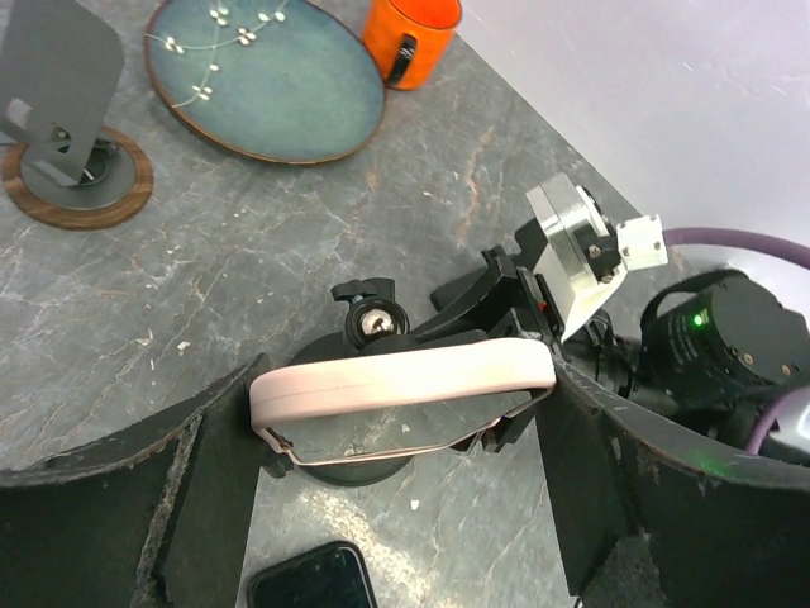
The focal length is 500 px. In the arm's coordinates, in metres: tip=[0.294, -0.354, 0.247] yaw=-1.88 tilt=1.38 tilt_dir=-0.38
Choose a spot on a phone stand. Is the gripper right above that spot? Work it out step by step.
Phone stand: at (74, 174)
Going straight down, the gripper lands at: (285, 481)
Offset right in the image ≈ -0.161 m
Offset up in the image ≈ 0.164 m
Image right, in the arm's axes = (cos(yaw), sin(yaw)) = (cos(-1.88), sin(-1.88)) = (-0.304, -0.953)
Image up, in the arm's axes = (-sin(yaw), cos(yaw)) = (0.953, -0.304)
Move = offset right · image right + offset up · image up = -0.161 · (-0.304, -0.953) + 0.164 · (0.953, -0.304) = (0.205, 0.104) m
Goal = tip + move = (0.294, -0.354) + (0.205, 0.104) = (0.499, -0.250) m
Distance to move = √(0.205² + 0.104²) = 0.230 m
Lined up (within 0.02 m)? 0.230 ≥ 0.02, so no
